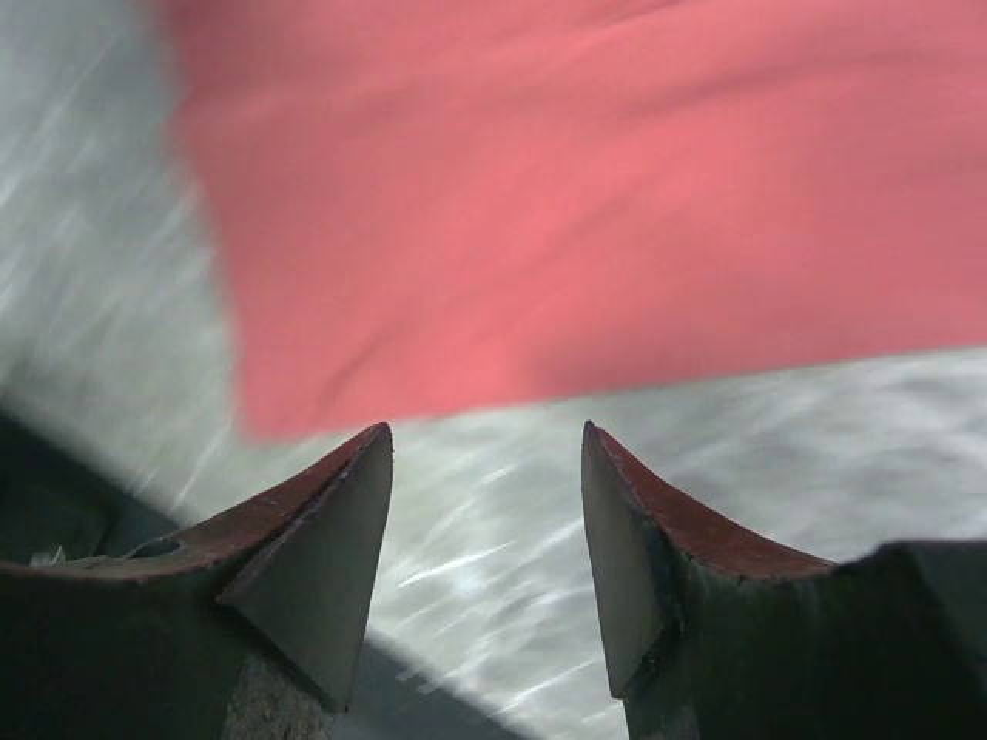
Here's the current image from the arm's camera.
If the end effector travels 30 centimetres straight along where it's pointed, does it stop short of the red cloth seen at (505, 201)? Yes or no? No
